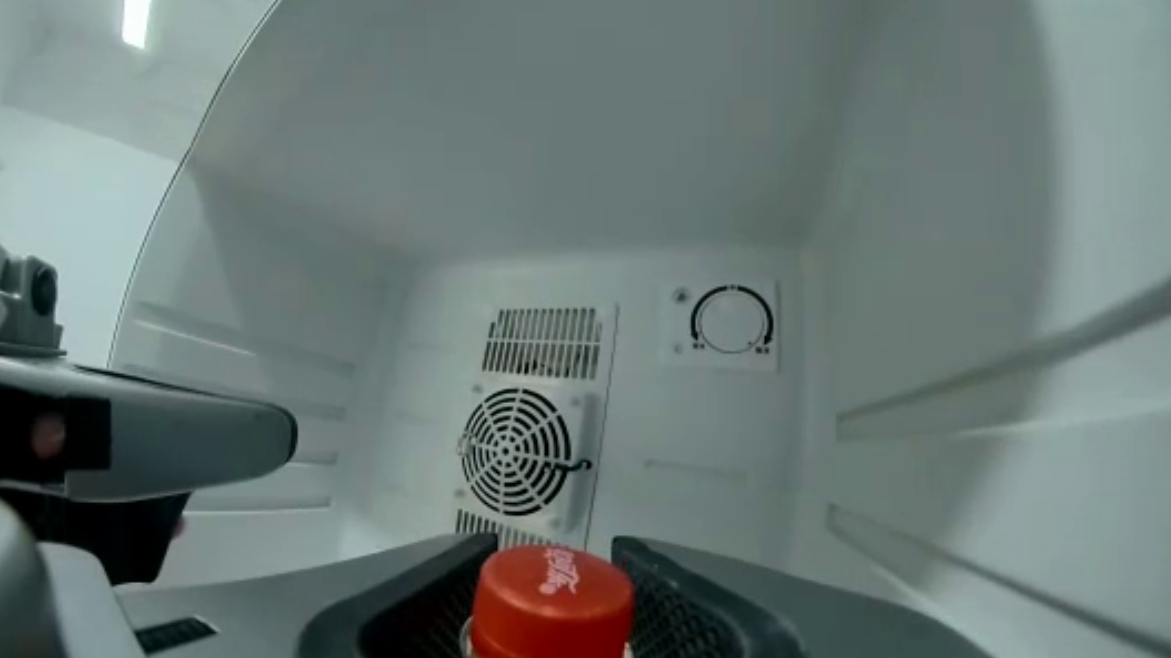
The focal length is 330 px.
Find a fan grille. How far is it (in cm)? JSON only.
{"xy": [527, 450], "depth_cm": 21.8}
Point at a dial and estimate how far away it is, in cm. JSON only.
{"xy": [734, 323], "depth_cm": 18.4}
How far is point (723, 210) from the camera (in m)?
0.155
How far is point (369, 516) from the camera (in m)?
0.269
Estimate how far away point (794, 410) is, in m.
0.158
